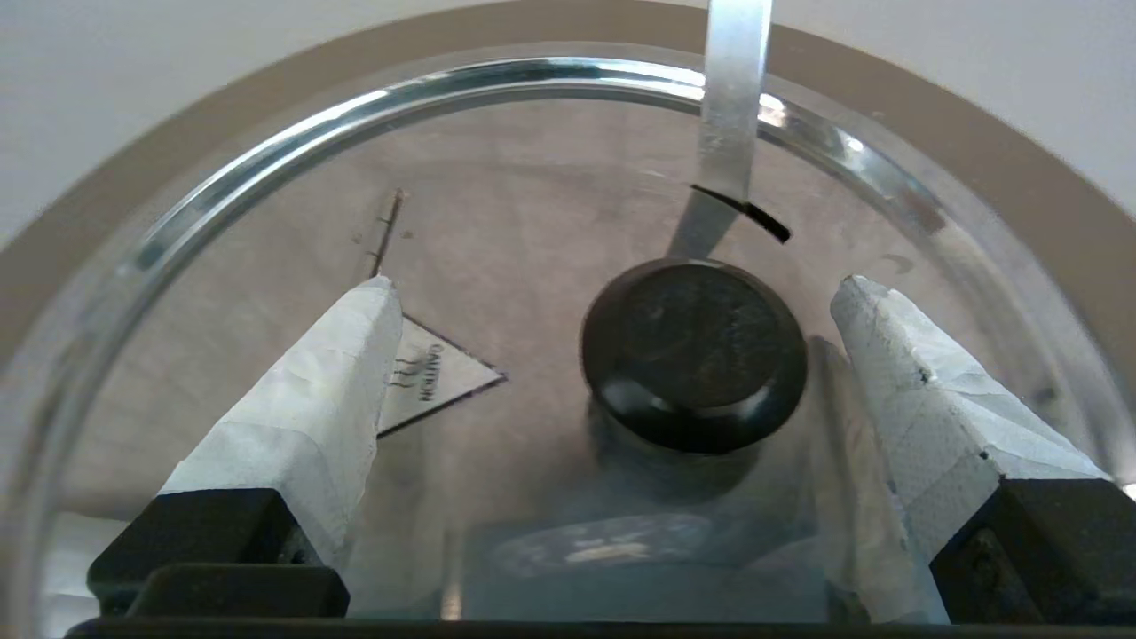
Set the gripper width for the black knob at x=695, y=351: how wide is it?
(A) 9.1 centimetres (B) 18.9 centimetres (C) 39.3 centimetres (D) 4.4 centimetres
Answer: (D)
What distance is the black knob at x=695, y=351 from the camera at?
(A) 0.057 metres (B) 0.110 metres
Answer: (B)
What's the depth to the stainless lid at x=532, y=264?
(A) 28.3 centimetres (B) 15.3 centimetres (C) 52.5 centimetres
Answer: (B)
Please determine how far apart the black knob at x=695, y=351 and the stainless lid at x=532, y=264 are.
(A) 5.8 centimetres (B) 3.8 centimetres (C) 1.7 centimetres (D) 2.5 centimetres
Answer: (A)
